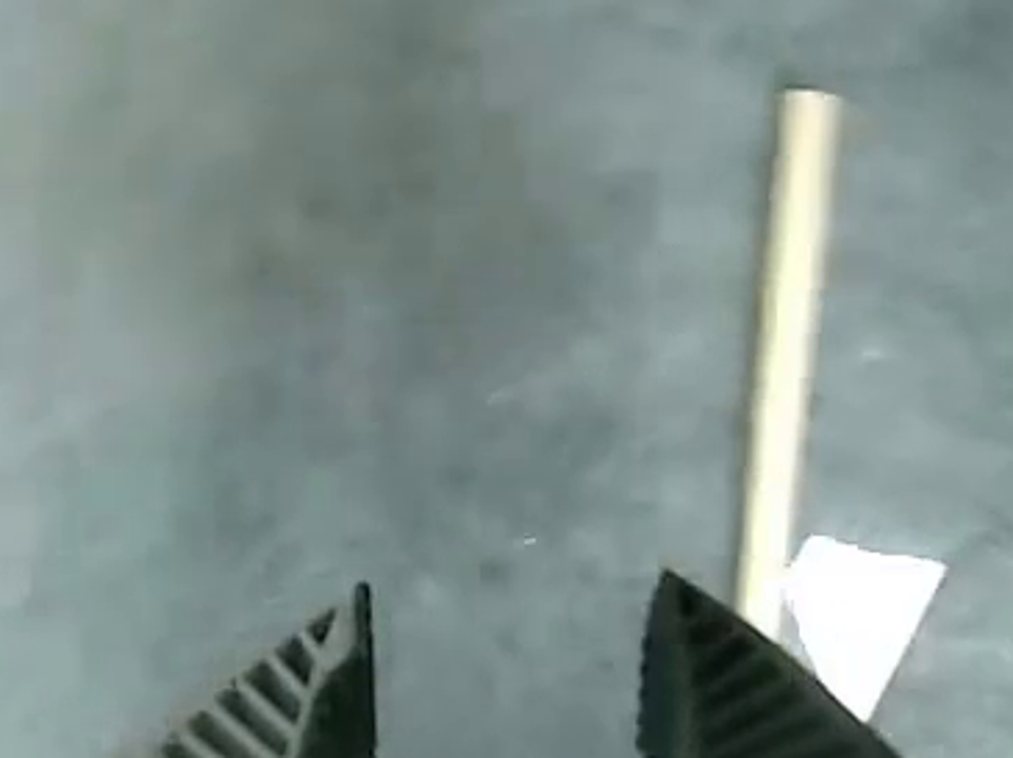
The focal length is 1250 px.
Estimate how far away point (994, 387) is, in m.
0.173
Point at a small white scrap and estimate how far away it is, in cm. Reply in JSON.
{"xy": [861, 615], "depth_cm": 17.9}
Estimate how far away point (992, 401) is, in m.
0.173
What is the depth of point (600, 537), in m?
0.183
